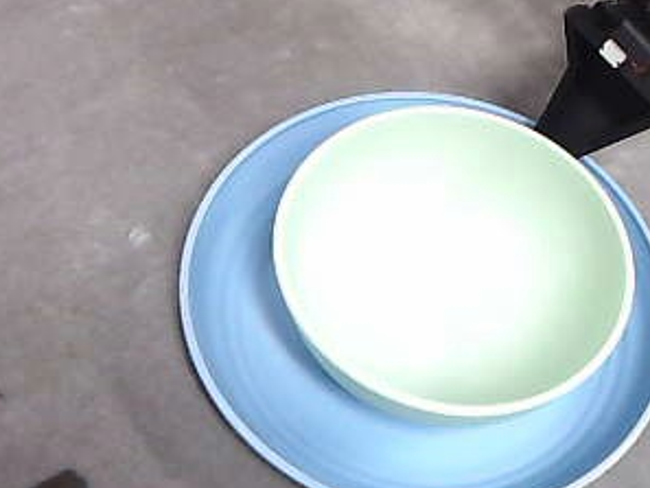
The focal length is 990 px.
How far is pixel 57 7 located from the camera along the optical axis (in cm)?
50.5

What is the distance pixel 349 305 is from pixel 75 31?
0.663 feet

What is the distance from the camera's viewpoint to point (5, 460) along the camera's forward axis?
14.82 inches

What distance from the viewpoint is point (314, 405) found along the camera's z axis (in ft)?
1.251

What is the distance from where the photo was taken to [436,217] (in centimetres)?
42.3

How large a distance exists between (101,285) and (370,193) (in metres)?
0.115

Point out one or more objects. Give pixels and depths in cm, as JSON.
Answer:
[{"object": "bowl", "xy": [456, 254], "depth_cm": 42.0}, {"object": "plate", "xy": [237, 318], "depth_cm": 39.6}]

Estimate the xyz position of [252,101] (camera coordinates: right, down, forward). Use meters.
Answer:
(-0.034, -0.068, 0.482)

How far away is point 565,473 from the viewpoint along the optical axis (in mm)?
369

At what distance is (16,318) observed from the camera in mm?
409

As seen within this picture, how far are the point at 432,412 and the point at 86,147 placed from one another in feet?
0.676

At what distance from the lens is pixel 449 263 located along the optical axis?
1.374 feet

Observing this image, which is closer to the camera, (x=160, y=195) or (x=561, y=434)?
(x=561, y=434)

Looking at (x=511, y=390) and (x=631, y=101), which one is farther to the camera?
(x=631, y=101)

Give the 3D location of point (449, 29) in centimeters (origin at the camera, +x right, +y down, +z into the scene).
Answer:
(6.5, -11.3, 52.0)

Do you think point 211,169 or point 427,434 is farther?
point 211,169

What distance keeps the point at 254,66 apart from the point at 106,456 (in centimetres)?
20.5

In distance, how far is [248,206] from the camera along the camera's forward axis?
42.3 cm
